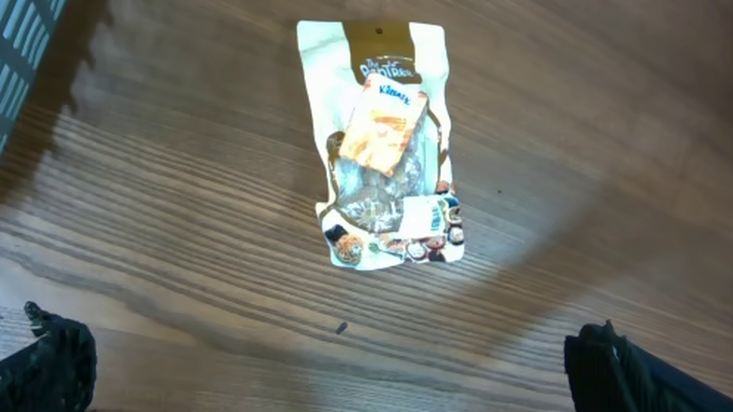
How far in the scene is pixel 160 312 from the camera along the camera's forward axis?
1.268ft

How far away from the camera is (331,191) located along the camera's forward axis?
1.384 feet

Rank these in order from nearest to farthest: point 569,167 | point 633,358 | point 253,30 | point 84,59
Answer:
point 633,358 < point 84,59 < point 253,30 < point 569,167

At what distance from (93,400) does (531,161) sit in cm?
46.8

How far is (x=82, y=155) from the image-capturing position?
0.356m

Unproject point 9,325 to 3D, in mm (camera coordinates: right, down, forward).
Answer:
(-269, 90, 345)

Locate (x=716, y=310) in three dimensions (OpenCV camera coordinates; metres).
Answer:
(0.452, 0.135, 0.656)

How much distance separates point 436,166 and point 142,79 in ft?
0.885

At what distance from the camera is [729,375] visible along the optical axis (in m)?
0.672

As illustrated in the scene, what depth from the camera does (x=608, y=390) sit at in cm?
8.6

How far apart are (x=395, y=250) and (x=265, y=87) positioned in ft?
0.602

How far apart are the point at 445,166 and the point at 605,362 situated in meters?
0.392

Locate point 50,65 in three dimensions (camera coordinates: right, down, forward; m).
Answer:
(-0.241, -0.107, 0.343)

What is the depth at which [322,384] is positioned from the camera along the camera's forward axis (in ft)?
1.467

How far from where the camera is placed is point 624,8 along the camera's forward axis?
568 millimetres

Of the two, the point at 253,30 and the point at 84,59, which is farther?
the point at 253,30

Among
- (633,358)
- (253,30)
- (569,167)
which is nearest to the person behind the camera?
(633,358)

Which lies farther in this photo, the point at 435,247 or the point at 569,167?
the point at 569,167

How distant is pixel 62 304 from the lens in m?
0.358

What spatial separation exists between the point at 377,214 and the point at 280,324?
130 mm

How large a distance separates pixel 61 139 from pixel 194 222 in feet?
0.391

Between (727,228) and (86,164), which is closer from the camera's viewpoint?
(86,164)

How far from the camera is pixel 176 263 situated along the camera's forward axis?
38.9cm
